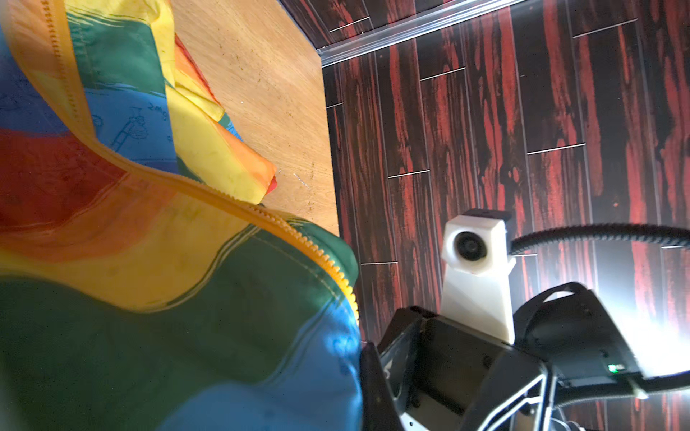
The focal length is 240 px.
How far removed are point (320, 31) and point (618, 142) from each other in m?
0.740

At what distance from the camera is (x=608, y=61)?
531 millimetres

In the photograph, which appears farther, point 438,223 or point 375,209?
point 375,209

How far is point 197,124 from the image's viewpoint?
261mm

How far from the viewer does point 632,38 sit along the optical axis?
20.41 inches

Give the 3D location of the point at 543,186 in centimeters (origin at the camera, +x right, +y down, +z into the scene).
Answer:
(44.3, -7.5, 57.3)

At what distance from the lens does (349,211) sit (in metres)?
0.723

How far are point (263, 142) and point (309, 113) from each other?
21.4 centimetres

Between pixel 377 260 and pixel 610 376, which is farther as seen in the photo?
pixel 377 260

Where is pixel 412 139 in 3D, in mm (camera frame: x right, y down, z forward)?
(154, -205, 661)

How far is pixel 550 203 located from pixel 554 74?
0.922 feet

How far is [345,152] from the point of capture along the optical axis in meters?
0.719

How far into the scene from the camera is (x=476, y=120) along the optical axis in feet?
2.006

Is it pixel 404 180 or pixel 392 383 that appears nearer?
pixel 392 383

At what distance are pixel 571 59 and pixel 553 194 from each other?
287 mm

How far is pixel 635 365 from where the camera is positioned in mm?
166

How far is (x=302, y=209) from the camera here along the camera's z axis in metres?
0.506
